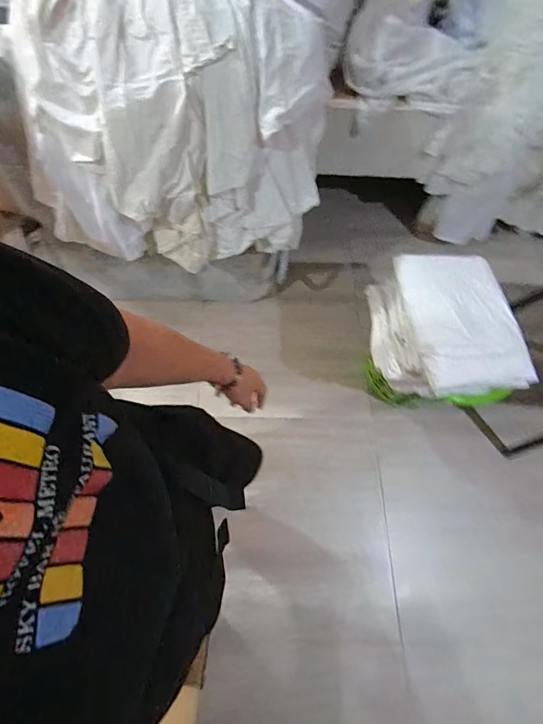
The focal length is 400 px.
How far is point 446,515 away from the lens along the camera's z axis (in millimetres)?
1395

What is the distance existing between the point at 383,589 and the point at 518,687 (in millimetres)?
400

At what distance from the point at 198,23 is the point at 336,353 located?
1122mm

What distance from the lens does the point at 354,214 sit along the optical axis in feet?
5.714

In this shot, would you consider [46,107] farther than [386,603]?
No

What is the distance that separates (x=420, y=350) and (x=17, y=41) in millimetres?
1097

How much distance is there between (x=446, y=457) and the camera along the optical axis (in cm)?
144.8

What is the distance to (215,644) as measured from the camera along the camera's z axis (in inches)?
48.77

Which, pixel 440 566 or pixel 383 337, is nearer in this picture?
pixel 383 337

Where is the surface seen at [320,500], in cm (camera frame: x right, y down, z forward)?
(14.5, 42.4, 138.8)

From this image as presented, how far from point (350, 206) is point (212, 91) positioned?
3.899 feet

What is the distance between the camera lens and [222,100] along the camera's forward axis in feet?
2.241

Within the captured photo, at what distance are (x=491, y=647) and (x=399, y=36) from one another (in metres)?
1.733

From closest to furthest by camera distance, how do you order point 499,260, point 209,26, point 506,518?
point 209,26, point 506,518, point 499,260

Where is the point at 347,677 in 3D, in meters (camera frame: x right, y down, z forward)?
(0.192, 0.827, 1.242)

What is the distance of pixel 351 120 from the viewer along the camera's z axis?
1127 millimetres

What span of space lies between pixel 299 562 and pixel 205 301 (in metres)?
0.917

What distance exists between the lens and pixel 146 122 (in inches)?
26.52

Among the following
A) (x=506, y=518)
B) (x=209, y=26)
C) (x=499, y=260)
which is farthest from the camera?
(x=499, y=260)

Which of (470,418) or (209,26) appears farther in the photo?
(470,418)

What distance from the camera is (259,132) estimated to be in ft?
2.432

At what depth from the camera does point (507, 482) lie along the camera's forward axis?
1.429 metres

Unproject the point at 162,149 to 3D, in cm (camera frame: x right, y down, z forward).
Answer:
(-22.3, -43.6, 72.4)
